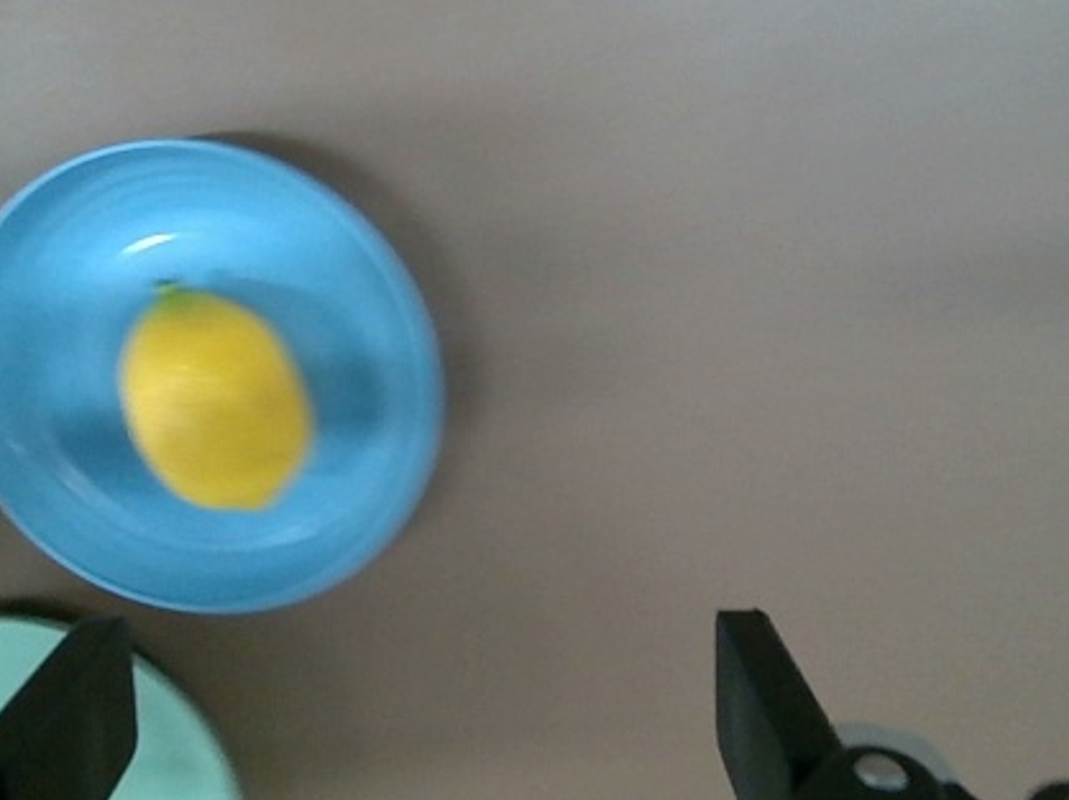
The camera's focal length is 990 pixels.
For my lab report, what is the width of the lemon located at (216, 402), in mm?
78 mm
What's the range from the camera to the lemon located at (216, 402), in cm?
35.0 cm
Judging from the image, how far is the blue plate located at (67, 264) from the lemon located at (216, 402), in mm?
102 mm
